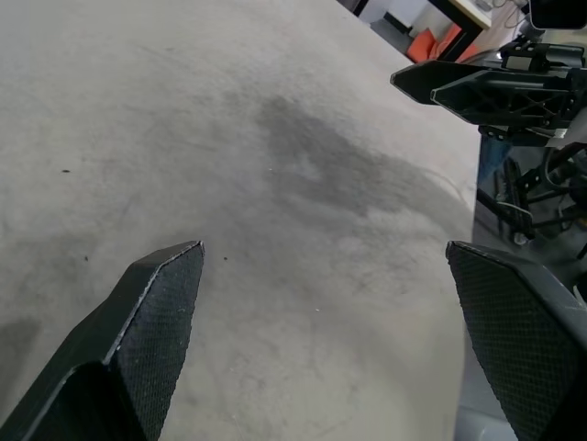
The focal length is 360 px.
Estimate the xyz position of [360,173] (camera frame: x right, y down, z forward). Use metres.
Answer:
(0.048, -0.035, 0.257)

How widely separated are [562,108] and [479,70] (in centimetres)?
5.4

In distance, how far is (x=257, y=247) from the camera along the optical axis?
0.563 feet

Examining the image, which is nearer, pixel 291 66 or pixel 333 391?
pixel 333 391

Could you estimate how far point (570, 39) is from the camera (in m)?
0.209

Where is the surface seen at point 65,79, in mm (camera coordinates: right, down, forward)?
(-113, -70, 174)

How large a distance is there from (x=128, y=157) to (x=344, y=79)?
9.81 inches

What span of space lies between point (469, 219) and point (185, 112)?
0.238 metres

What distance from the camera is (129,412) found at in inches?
2.37

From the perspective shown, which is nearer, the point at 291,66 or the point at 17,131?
the point at 17,131

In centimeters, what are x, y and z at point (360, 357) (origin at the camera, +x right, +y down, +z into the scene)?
(3.0, 6.2, 16.1)

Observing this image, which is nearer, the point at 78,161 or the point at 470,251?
the point at 470,251

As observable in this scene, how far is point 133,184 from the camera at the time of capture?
0.156 metres

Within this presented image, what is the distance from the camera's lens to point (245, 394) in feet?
0.419

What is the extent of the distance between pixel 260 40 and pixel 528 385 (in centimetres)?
32.1

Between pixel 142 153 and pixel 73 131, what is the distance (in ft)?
0.097

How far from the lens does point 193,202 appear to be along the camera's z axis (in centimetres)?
16.7

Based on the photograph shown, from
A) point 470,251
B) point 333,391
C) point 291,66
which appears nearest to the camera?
point 470,251

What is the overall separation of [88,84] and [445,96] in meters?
0.195

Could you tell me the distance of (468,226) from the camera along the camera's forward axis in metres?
0.288

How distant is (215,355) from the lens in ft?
0.430

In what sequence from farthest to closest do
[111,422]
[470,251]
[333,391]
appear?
[333,391] → [470,251] → [111,422]

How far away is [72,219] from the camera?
13.3 centimetres
